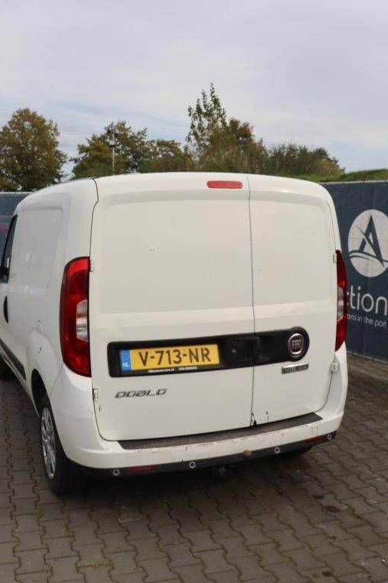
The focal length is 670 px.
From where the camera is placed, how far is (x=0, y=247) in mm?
13053

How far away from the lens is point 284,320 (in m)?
4.09

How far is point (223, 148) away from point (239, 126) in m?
12.0

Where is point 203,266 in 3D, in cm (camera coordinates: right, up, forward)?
(5, 14, 385)

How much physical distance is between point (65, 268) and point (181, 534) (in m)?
1.71

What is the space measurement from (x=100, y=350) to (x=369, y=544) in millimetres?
1890

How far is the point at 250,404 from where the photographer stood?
4.04m

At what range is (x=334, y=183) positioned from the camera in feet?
28.9

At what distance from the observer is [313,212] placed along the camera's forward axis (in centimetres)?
422

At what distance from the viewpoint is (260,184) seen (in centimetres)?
401

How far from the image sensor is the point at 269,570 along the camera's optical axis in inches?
139

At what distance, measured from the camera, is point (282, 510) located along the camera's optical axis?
4251 mm

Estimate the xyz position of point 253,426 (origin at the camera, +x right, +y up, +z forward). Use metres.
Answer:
(0.36, -0.82, 4.09)

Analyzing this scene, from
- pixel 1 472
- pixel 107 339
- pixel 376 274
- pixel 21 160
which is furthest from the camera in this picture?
pixel 21 160

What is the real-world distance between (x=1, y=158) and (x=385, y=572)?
154 feet

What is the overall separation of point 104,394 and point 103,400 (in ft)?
0.12

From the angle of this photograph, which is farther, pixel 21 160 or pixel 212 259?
pixel 21 160

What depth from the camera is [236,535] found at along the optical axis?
12.9 feet

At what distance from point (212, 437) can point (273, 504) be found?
776mm

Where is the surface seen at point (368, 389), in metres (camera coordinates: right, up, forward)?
(1.84, -1.03, 7.11)

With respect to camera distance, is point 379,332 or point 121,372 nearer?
point 121,372

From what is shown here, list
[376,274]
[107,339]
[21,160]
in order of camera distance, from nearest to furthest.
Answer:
[107,339]
[376,274]
[21,160]
